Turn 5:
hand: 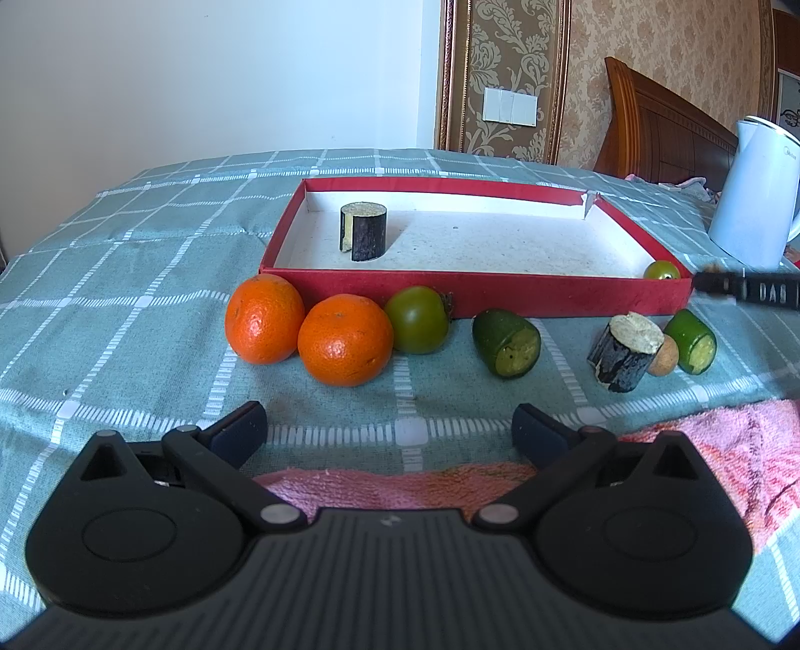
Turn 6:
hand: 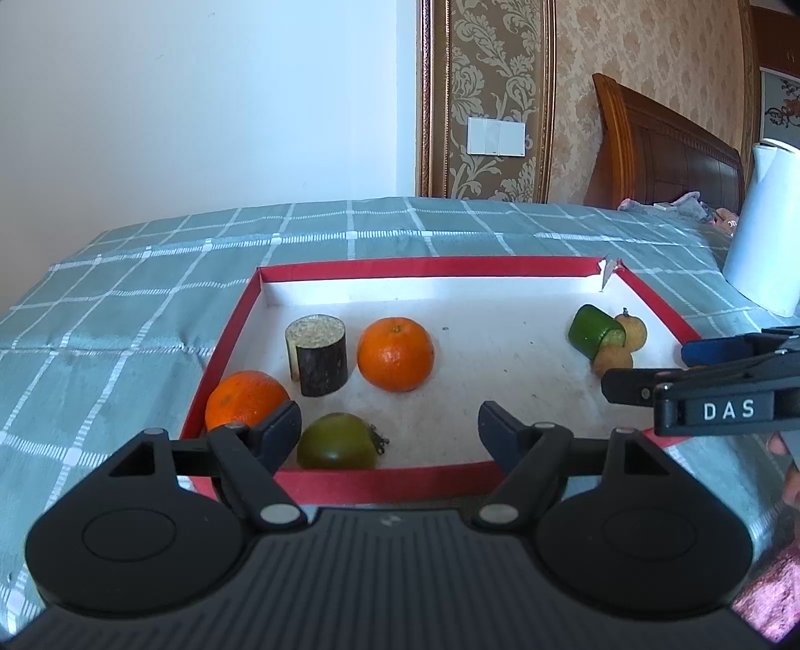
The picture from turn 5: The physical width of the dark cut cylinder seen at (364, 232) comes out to 34 mm.
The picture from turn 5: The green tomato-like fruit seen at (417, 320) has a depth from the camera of 178 mm.
